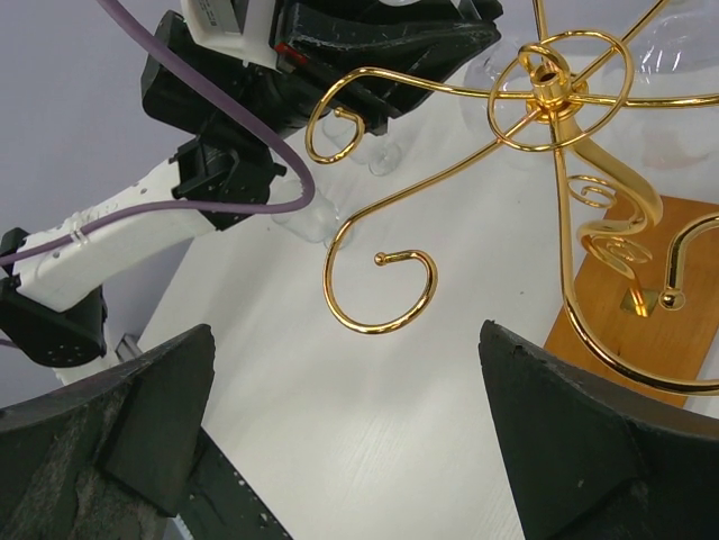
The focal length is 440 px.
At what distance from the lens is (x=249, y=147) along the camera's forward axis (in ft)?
1.171

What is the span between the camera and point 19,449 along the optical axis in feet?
0.202

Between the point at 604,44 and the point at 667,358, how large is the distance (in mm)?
391

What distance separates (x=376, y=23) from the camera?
0.892 feet

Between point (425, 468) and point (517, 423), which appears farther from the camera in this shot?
point (425, 468)

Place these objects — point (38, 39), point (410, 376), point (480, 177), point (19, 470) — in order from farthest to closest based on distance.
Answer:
1. point (38, 39)
2. point (480, 177)
3. point (410, 376)
4. point (19, 470)

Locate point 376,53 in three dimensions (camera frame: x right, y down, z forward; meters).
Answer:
(0.011, -0.132, 0.263)

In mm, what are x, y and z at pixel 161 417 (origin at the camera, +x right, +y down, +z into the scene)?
(-48, 35, 106)

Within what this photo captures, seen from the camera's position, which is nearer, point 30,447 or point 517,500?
point 30,447

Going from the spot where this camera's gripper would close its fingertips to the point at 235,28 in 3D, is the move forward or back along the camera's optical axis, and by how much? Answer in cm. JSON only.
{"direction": "forward", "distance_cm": 9.7}

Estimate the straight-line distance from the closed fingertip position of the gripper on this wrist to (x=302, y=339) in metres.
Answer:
0.514

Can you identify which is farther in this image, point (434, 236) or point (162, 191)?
point (434, 236)

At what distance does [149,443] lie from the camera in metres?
0.100

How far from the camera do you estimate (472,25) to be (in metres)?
0.256

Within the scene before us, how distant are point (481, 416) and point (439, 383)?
0.060 m

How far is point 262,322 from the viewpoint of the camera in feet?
2.345

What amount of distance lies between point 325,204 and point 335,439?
1.031 feet

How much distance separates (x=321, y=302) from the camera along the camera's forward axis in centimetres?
65.5

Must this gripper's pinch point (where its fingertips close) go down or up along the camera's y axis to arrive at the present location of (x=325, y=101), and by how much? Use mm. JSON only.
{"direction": "up", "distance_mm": 128}

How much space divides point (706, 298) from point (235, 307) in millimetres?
649

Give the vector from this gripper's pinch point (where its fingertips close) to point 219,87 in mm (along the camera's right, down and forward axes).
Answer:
(-95, -151, 159)

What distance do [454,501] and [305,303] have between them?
344 millimetres

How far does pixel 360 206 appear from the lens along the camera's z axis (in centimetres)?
67.8

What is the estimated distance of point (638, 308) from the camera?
1.299 feet

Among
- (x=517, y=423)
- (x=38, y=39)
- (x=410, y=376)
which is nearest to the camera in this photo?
(x=517, y=423)

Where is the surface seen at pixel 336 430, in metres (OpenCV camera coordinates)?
(-0.029, 0.201, 0.564)

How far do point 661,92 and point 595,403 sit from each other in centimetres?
53.2
